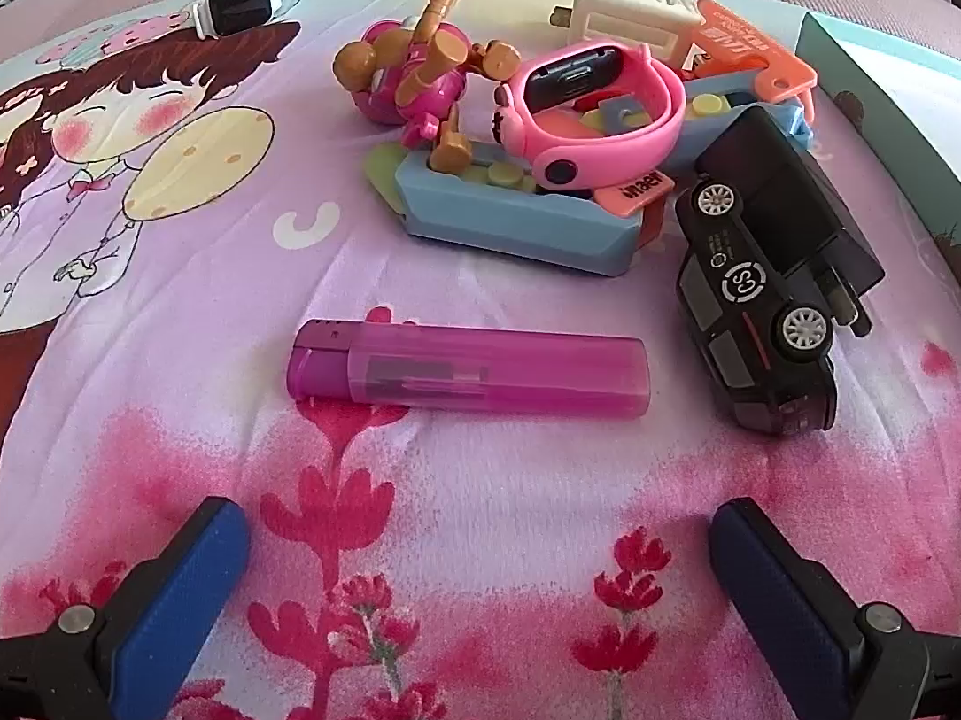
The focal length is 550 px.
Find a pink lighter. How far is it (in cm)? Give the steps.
Position in the image: (437, 367)
Edge pixels: (291, 358), (649, 380)
Size in pixels = sqrt((649 - 291)^2 + (380 - 358)^2) = 359 px
Actual size: about 7.9 cm
Distance = focal length * actual size / size in pixels = 550 * 7.9 / 359 = 12.1 cm
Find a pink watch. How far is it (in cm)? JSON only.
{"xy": [569, 163], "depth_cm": 13.0}
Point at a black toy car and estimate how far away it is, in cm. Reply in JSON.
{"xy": [762, 343], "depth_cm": 10.4}
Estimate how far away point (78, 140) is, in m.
0.19
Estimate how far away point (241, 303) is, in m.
0.14
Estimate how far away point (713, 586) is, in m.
0.09
